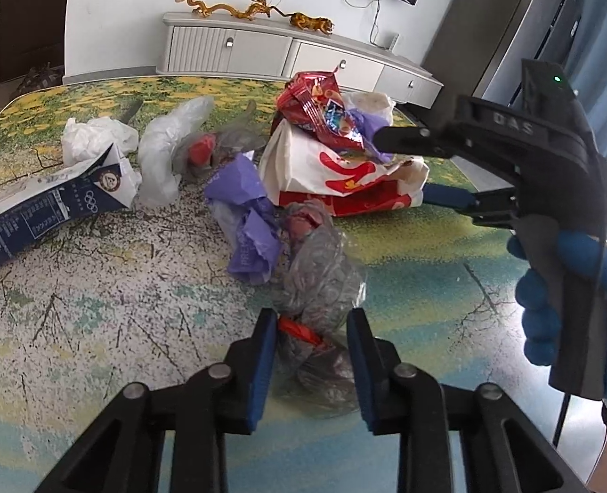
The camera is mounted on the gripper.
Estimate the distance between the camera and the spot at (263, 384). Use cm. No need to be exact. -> 8 cm.
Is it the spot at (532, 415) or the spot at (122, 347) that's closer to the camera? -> The spot at (122, 347).
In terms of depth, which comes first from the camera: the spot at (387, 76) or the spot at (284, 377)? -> The spot at (284, 377).
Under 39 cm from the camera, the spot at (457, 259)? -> Yes.
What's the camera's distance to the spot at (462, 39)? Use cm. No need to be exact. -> 142 cm.
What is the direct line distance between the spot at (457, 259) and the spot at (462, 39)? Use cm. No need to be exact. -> 215 cm.
